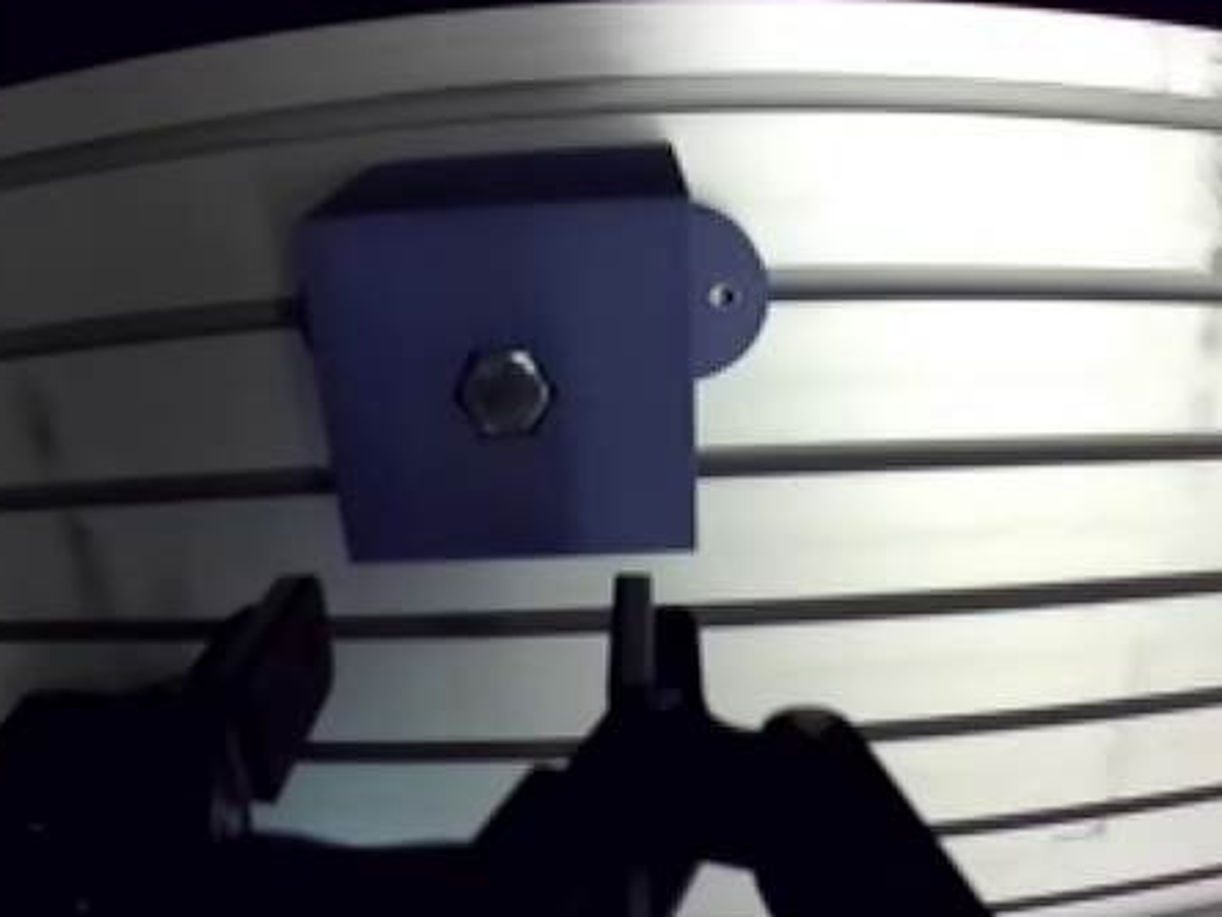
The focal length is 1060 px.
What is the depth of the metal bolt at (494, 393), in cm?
20.5
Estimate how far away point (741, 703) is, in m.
0.329
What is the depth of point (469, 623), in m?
0.316
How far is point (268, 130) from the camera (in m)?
0.246
